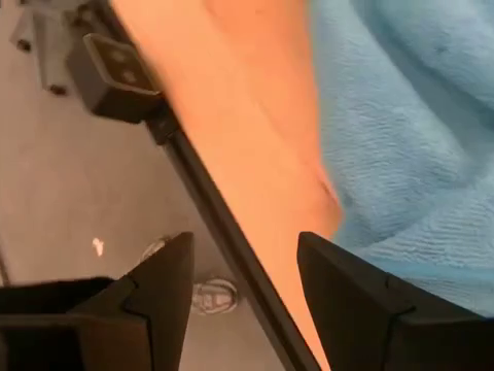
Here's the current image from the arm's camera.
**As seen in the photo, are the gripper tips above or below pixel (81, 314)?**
The gripper tips appear above pixel (81, 314) in the photo.

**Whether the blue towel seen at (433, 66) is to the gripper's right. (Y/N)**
Y

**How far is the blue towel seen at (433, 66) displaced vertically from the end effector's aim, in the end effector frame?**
In the gripper's frame, the blue towel seen at (433, 66) sits relative to its pointing line, up or down, at 54 millimeters up.

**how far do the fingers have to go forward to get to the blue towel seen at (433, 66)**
Along the gripper's pointing direction, the blue towel seen at (433, 66) lies ahead of the fingertips by 67 millimeters.

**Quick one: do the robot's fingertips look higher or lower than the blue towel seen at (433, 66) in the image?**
In the image, the robot's fingertips appear lower than the blue towel seen at (433, 66).

